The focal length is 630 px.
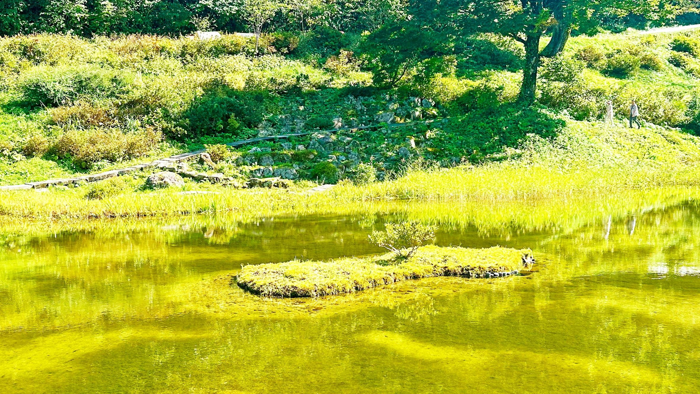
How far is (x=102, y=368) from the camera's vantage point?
19.6 feet

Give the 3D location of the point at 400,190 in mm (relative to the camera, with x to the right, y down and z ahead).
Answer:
(1495, -214, 18600)

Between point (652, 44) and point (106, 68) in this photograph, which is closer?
point (106, 68)

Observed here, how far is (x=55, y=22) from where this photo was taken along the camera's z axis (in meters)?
35.0

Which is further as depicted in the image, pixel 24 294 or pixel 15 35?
pixel 15 35

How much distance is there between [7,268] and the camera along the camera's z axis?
415 inches

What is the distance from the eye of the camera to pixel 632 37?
42577mm

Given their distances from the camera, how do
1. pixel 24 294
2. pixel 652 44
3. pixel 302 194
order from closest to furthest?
pixel 24 294
pixel 302 194
pixel 652 44

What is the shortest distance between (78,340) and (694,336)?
250 inches

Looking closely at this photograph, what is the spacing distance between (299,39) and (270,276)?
90.5ft

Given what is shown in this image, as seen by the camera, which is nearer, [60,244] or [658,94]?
[60,244]

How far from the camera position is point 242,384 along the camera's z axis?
17.9 feet

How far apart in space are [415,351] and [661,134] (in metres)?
22.9

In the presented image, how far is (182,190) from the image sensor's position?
739 inches

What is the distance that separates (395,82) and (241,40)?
9921mm

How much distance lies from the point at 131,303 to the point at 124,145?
1454 cm

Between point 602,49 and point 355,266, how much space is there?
34380 millimetres

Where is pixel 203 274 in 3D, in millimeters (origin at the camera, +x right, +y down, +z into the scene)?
(-2239, 1171, 9651)

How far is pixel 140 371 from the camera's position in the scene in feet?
19.2

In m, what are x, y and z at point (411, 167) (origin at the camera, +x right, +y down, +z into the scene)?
(2.07, -1.02, 21.16)

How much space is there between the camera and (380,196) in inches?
718

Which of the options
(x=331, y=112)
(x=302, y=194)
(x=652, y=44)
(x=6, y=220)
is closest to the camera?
(x=6, y=220)

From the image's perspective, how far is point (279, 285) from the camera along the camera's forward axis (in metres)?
8.39
